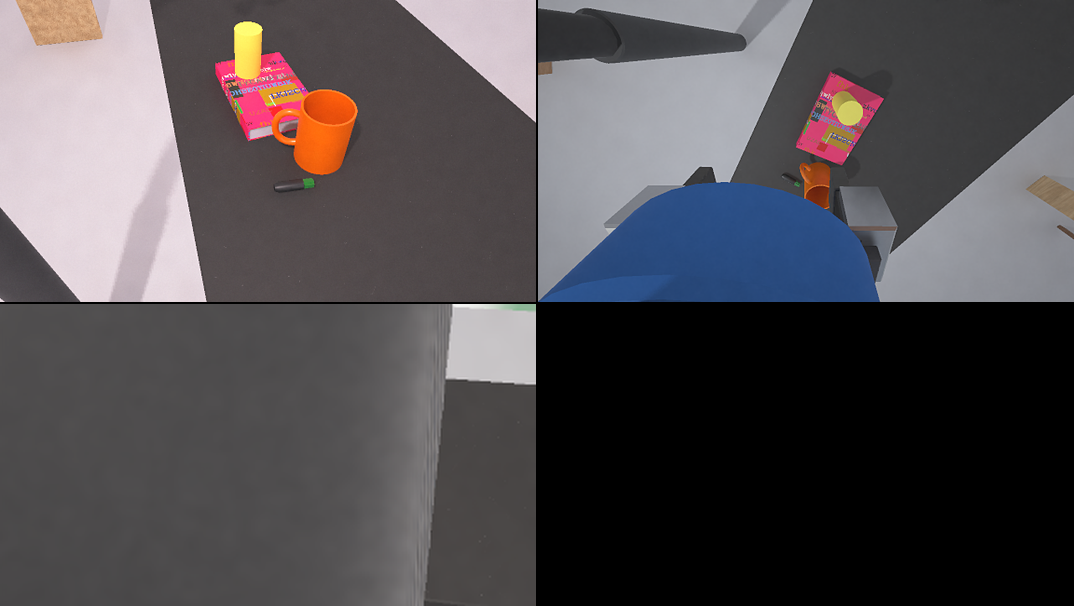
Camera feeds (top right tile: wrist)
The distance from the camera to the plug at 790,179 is 21 inches.
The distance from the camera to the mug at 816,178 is 18 inches.
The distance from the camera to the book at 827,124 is 18 inches.
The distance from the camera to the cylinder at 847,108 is 14 inches.
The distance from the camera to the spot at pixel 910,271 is 88 inches.
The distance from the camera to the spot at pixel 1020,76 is 17 inches.
